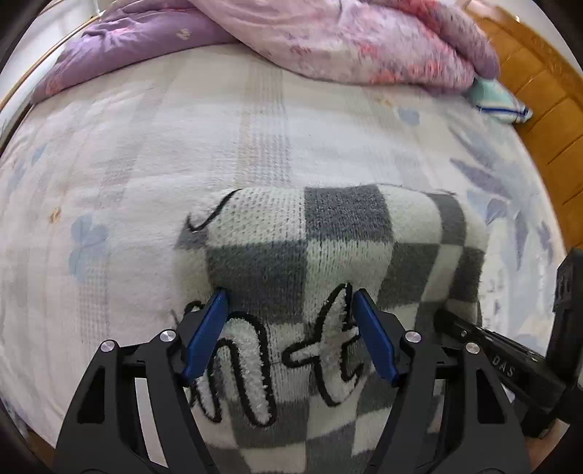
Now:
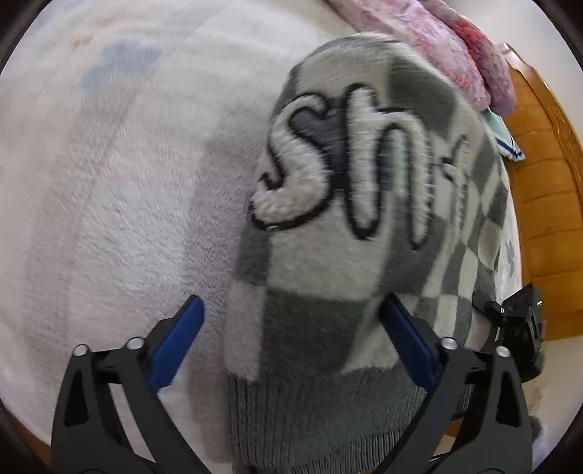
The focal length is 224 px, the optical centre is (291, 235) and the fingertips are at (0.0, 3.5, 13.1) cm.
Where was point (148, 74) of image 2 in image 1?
[106, 258]
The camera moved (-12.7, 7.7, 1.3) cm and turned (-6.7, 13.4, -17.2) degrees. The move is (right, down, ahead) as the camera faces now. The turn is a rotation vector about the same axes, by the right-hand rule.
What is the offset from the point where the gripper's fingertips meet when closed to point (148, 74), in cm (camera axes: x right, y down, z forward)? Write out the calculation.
Match in image 1: (106, 258)
Lens distortion: too large to triangulate
Depth ~ 13.2 cm
Right of the camera ~ -13.1 cm
Down from the camera ~ -14.7 cm
Offset = (right, down, depth) - fingertips = (-13.1, -14.7, 13.2) - (0.0, 3.5, 13.1) = (-13.1, -18.2, 0.1) cm
Between the fingers? no
